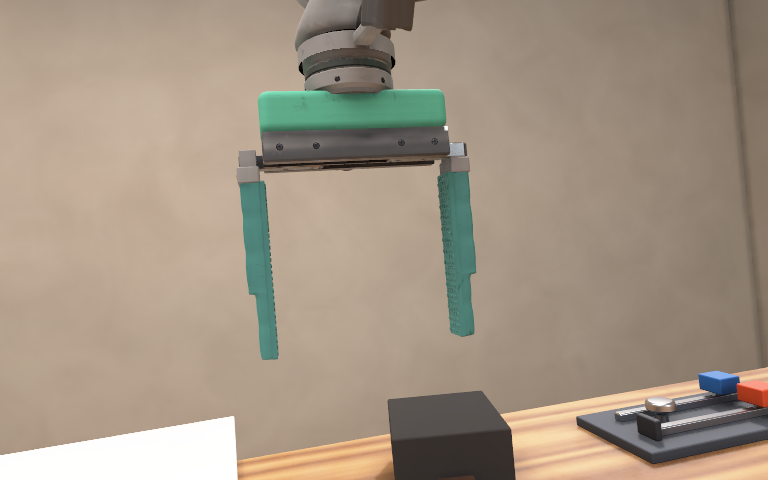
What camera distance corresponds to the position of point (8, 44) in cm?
214.9

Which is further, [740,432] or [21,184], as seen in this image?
[21,184]

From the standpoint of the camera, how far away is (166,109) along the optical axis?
2.286 meters

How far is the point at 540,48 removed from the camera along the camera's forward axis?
2.731m

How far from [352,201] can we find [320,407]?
37.39 inches

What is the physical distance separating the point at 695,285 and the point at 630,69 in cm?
123.0

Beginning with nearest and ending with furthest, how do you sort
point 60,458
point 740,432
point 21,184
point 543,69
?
point 740,432
point 60,458
point 21,184
point 543,69

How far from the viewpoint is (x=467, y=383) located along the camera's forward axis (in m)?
2.575

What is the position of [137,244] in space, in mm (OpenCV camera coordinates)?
(-1040, 19, 2241)

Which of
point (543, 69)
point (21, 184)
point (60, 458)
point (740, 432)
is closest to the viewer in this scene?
point (740, 432)

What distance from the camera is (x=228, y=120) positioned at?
2346 mm

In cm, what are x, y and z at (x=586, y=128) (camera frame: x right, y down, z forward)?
(106.1, -58.4, 278.1)

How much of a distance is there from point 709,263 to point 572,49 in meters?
1.401

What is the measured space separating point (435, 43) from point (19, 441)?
98.29 inches

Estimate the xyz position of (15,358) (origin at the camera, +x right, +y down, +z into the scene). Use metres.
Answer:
(-1.471, 0.473, 2.119)

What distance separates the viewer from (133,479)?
0.590m

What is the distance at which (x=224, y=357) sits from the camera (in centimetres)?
231.0

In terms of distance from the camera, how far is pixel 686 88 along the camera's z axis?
9.651 feet

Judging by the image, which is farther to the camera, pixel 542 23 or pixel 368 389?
pixel 542 23

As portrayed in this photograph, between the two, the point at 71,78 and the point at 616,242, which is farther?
the point at 616,242

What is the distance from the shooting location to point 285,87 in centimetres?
241.1

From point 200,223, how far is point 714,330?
2757 millimetres

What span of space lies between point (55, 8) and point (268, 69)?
88.1 centimetres
